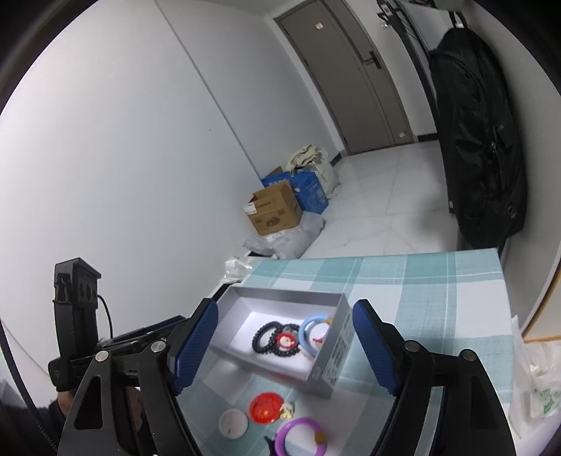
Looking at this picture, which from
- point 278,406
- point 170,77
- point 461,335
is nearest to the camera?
point 461,335

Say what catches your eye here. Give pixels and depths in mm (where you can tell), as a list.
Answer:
- teal tablecloth [438,298]: 198 mm
- light blue ring bracelet [310,330]
- purple ring bracelet [301,436]
- plastic bag [540,382]
- small red charm [286,342]: 238 mm
- red round badge [266,408]: 180 mm

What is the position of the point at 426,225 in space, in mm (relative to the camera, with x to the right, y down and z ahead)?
(666, -89, 870)

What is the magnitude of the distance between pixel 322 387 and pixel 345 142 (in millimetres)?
2541

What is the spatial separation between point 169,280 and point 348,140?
2262mm

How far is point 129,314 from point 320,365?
3.179 ft

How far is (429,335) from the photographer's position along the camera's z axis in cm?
17.1

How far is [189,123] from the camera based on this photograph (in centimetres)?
98.2

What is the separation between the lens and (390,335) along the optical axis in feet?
0.248

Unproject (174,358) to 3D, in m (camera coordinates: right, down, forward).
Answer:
(-0.040, 0.041, 0.063)

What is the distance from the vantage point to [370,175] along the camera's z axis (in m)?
1.604

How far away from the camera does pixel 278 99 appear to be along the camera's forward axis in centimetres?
156.4

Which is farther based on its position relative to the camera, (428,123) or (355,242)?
(428,123)

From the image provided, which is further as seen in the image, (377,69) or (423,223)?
(377,69)

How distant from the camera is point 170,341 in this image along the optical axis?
73 mm

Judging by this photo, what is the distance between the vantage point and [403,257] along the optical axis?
0.910ft

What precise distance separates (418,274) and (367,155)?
2.163 meters

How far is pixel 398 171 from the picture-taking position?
4.758 feet
